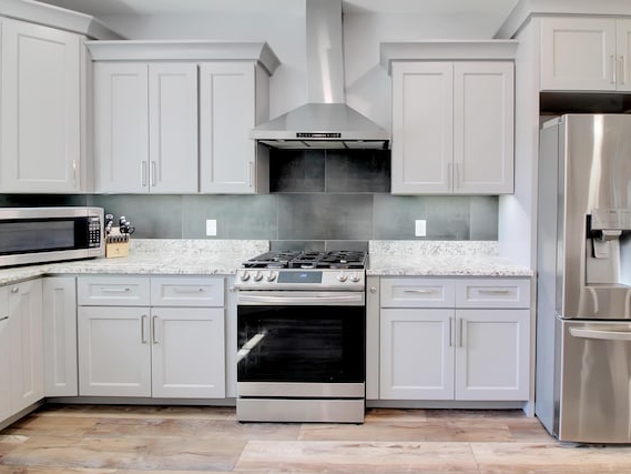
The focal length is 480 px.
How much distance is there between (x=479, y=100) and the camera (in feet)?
9.95

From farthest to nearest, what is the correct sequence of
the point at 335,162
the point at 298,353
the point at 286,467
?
the point at 335,162 > the point at 298,353 > the point at 286,467

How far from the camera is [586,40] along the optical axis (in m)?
2.76

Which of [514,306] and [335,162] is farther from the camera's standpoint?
[335,162]

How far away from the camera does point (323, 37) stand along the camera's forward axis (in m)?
3.16

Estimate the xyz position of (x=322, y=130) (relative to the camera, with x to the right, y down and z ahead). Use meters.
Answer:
(0.04, -0.64, 2.89)

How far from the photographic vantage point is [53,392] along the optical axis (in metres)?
2.81

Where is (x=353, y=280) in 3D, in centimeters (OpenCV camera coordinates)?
(21, 24, 270)

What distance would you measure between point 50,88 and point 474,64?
2.64 m

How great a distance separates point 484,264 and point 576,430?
1005 millimetres

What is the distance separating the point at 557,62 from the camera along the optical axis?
9.06 feet

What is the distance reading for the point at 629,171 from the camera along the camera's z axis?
8.01 ft

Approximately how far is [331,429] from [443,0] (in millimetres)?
2788

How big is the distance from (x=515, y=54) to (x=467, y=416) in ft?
7.29

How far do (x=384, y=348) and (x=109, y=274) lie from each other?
5.50 ft

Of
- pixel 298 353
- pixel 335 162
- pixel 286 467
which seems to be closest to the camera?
pixel 286 467

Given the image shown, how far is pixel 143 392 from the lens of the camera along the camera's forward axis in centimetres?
283

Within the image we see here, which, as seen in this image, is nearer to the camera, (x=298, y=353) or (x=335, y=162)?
(x=298, y=353)

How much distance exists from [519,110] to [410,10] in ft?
3.51

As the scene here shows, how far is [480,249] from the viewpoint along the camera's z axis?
342 centimetres

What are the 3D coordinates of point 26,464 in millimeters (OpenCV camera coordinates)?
(-1403, 1102, 2286)

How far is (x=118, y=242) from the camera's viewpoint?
3.23m

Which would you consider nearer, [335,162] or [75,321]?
[75,321]
